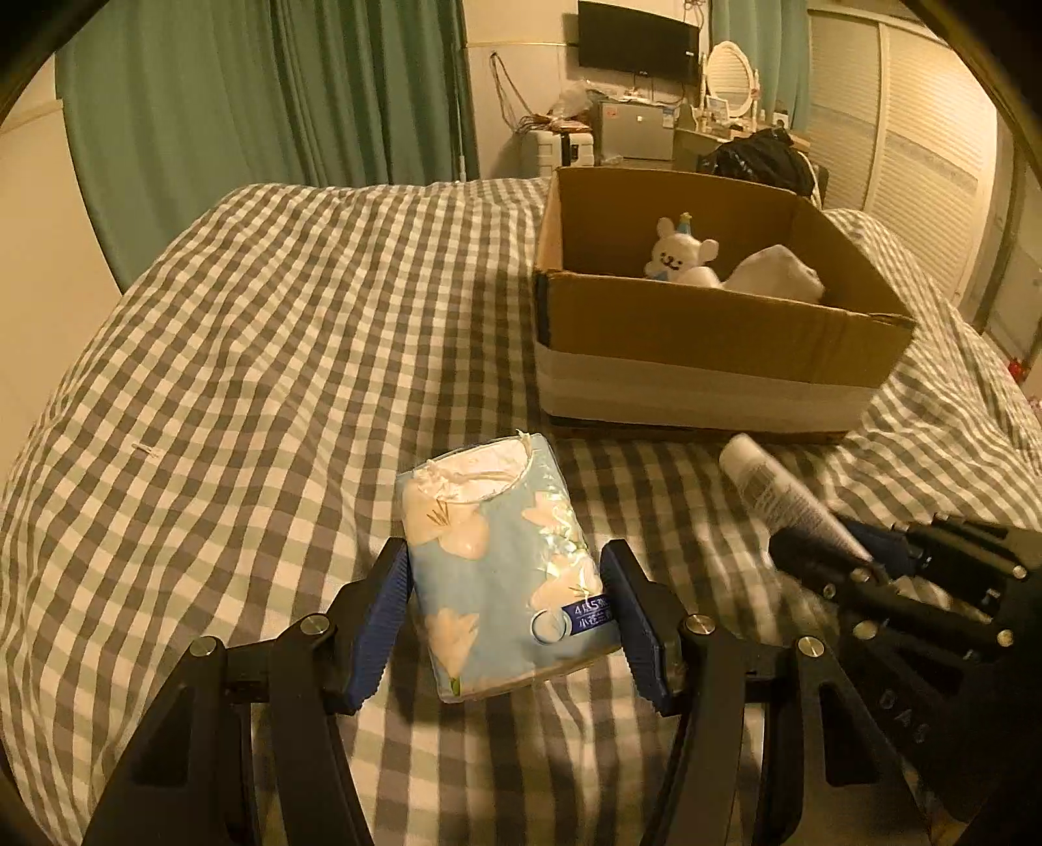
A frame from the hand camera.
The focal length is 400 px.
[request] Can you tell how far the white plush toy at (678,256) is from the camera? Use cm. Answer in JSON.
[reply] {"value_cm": 26.5}
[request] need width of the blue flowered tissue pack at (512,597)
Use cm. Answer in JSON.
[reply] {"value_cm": 4.8}
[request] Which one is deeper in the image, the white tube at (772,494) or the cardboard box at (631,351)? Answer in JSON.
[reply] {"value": "cardboard box"}
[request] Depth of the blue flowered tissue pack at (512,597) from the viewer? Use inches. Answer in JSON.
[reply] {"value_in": 3.9}
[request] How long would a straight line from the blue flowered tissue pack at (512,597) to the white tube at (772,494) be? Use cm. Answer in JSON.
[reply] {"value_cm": 12.0}
